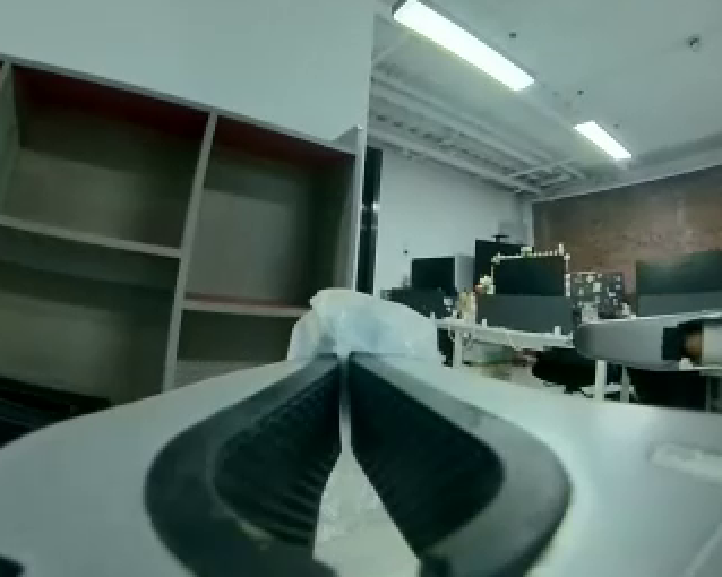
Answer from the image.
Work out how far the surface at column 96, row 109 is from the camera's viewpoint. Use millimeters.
383 mm.

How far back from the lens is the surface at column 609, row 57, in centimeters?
200.3 cm.

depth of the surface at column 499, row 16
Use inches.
69.1 in.

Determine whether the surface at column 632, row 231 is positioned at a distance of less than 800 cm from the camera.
Yes.

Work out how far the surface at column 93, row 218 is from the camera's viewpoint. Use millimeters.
433 mm.

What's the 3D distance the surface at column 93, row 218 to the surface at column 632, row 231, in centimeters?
548.8 cm.

